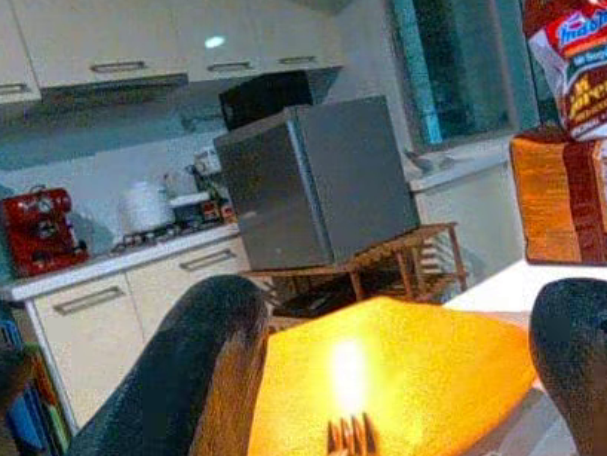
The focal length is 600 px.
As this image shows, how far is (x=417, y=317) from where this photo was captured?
318 mm

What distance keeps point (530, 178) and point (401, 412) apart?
0.330 m

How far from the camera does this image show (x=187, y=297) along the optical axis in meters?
0.092

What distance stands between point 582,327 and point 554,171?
0.482m

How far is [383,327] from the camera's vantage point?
333 millimetres

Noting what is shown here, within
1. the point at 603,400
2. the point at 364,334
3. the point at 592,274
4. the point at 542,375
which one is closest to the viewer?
the point at 603,400

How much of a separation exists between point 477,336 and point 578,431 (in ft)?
0.627

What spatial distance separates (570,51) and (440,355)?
32.5 cm

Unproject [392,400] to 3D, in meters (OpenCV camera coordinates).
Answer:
(0.046, 0.089, 0.304)

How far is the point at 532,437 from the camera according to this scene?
26.1cm

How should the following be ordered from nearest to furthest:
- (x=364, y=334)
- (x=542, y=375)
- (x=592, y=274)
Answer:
(x=542, y=375)
(x=364, y=334)
(x=592, y=274)

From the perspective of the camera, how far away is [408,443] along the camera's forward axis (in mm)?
277

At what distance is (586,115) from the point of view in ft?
1.599

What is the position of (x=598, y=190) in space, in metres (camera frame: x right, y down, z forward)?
(0.251, -0.032, 0.490)

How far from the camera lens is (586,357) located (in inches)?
3.09

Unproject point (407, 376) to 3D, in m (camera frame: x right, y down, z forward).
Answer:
(0.054, 0.077, 0.305)

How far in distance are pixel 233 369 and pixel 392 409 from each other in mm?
238

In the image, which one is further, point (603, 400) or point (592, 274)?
point (592, 274)

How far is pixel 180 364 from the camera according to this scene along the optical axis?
0.072 metres

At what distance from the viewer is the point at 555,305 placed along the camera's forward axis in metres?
0.091

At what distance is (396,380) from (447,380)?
1.44 inches
